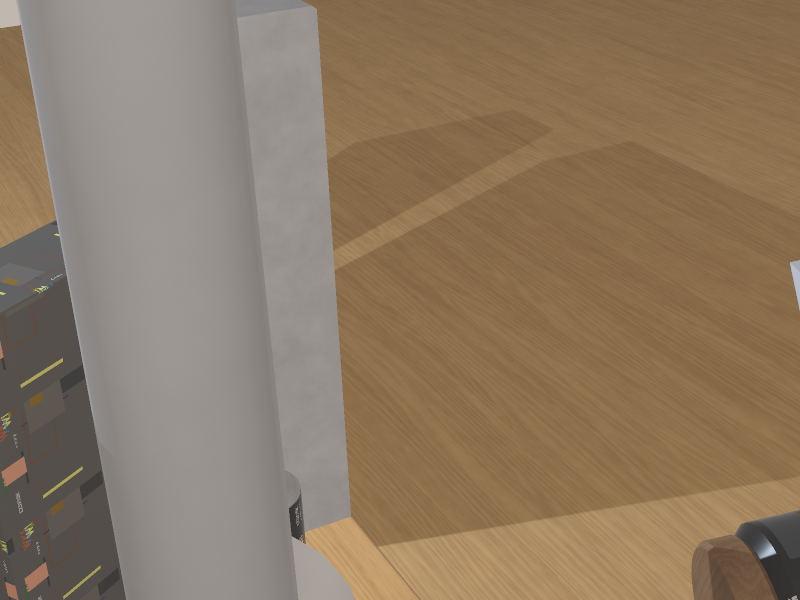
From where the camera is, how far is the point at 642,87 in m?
3.90

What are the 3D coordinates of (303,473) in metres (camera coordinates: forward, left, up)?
(1.840, 0.141, -0.254)

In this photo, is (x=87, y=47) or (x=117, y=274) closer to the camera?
(x=87, y=47)

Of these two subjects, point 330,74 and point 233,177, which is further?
point 330,74

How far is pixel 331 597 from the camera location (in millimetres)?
642

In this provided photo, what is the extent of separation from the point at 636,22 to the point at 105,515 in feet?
13.77

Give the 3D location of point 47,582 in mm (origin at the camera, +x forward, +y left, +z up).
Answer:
(652, 183, -147)

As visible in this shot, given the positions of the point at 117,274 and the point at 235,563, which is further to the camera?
the point at 235,563

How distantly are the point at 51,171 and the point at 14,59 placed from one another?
423.6 centimetres

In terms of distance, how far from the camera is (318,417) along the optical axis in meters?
1.81

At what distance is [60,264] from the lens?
0.63m

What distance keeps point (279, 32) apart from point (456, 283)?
4.019 ft

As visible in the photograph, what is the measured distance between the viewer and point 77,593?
675 millimetres

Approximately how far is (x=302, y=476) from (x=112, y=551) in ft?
3.78

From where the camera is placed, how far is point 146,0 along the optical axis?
0.44 m

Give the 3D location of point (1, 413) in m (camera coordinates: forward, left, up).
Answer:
(0.599, 0.190, -0.054)

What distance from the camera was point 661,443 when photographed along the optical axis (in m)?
2.13

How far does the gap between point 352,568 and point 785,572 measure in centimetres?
47.3

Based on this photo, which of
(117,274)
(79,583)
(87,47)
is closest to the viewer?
(87,47)

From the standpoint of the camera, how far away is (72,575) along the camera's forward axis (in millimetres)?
668

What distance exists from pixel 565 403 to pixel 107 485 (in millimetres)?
1758

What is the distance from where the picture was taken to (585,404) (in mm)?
2252

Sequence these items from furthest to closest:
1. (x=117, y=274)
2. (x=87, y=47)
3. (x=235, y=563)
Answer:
1. (x=235, y=563)
2. (x=117, y=274)
3. (x=87, y=47)
